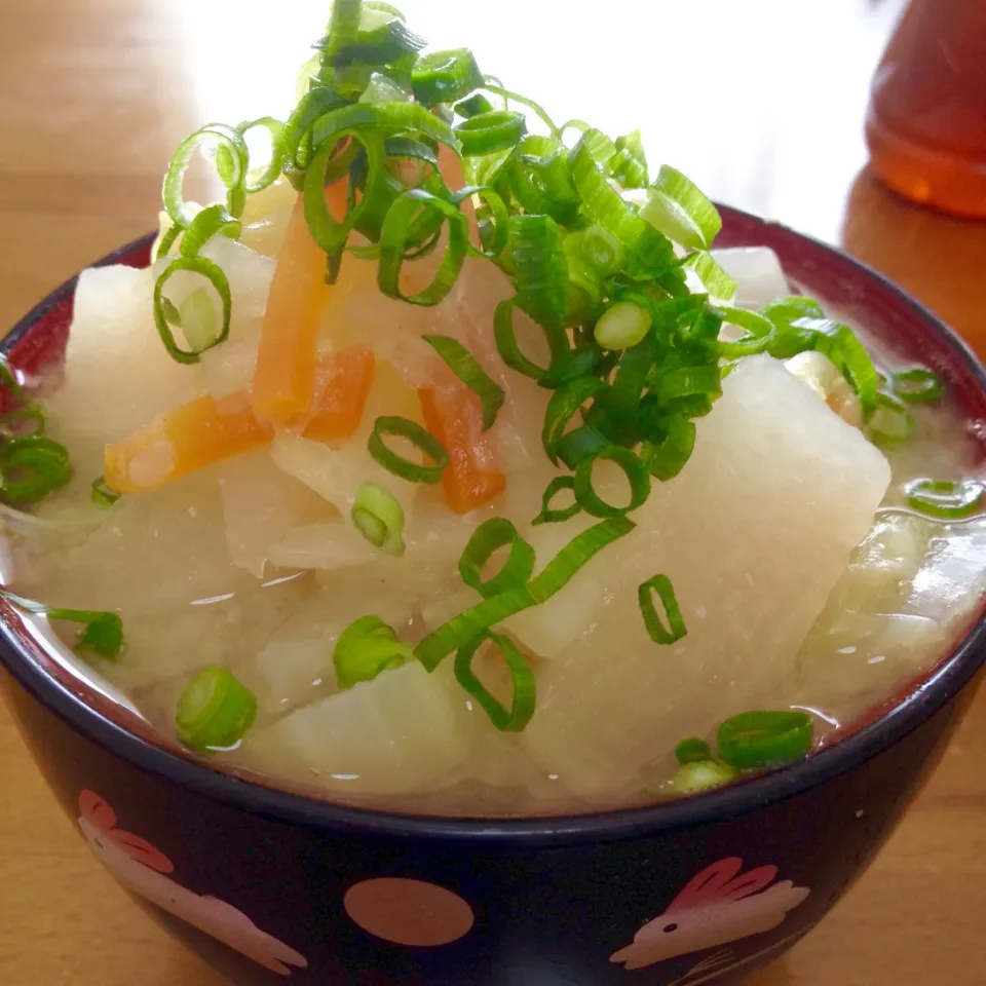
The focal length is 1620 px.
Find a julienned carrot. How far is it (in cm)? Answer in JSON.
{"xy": [234, 426], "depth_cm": 18.9}
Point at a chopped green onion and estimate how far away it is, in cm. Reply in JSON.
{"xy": [521, 595], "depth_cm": 17.3}
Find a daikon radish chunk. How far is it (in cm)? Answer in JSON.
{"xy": [719, 575], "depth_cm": 18.2}
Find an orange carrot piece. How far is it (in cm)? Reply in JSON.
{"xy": [292, 326], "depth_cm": 18.6}
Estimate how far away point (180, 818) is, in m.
0.17
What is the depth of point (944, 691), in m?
0.17
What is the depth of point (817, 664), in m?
0.19
